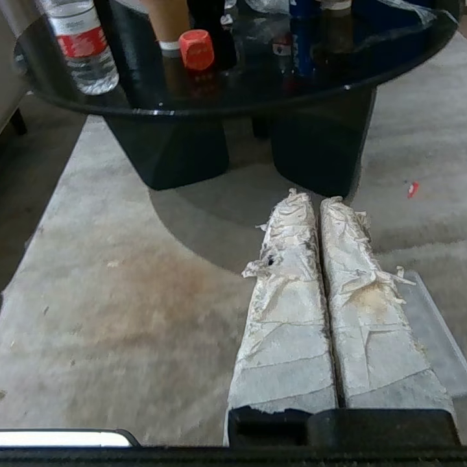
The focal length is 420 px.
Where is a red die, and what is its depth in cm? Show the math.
Location: (196, 49)
Edge pixels: (181, 54), (212, 47)
Size in the image = √((212 - 181)² + (54 - 47)²) = 32 px
Physical size ≈ 5.3 cm
Distance from the camera = focal length × physical size / size in the image = 420 × 5.3 / 32 = 69.6 cm
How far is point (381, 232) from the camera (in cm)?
100.3
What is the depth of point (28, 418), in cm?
75.5
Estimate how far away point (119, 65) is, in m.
0.75
